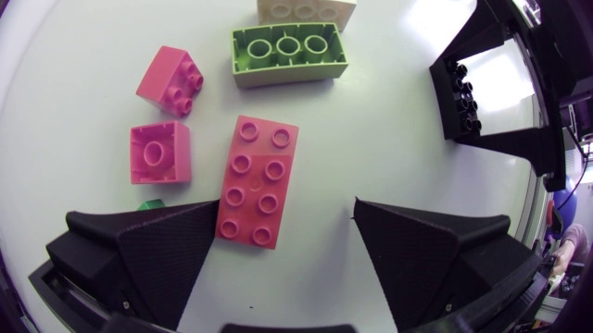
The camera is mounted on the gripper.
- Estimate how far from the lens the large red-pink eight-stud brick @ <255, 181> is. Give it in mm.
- The depth is 96 mm.
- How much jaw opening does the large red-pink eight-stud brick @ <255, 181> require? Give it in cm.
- Something like 3.0 cm.
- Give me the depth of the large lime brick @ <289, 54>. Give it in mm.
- The large lime brick @ <289, 54> sits about 104 mm away.
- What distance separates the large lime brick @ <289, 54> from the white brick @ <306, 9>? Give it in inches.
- About 1.6 in apart.
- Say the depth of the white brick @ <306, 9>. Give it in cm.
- Estimated at 11.2 cm.
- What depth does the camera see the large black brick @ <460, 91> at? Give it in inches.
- I'd estimate 4.4 in.
